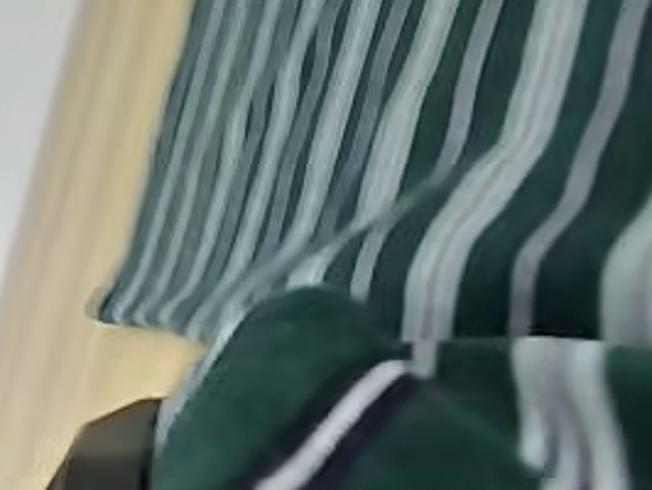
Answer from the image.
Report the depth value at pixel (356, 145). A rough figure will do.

23 centimeters

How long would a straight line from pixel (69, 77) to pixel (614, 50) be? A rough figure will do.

49 centimeters

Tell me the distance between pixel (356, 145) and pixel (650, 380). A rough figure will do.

15 centimeters

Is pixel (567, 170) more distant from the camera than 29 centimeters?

no

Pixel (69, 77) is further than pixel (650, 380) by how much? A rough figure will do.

48 centimeters

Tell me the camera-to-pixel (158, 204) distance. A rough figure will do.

36 centimeters

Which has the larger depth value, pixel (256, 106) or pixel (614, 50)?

pixel (256, 106)

